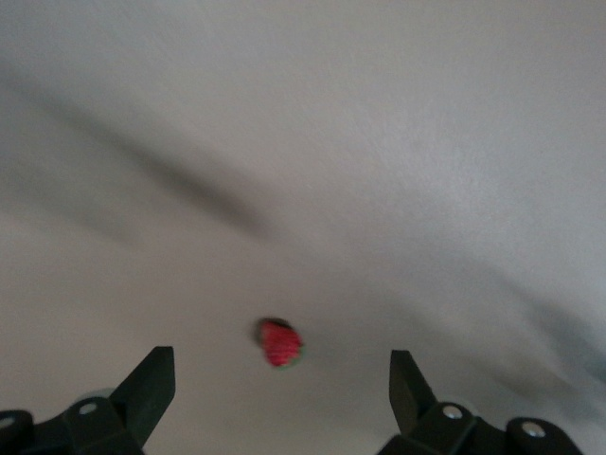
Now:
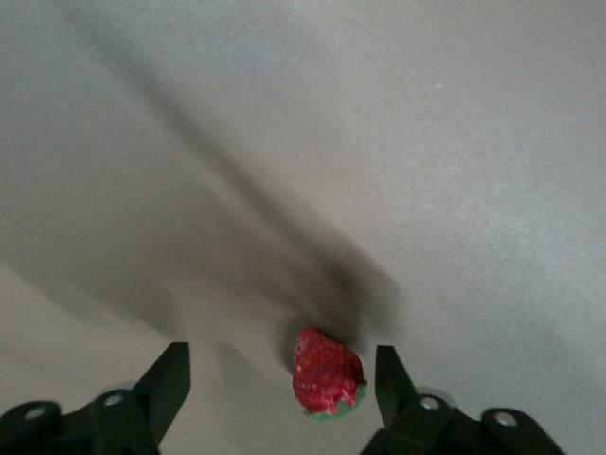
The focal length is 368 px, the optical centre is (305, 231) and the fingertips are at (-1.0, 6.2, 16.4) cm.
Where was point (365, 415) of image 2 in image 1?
[310, 363]
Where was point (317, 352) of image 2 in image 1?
[272, 334]
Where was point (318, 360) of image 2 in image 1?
[276, 341]
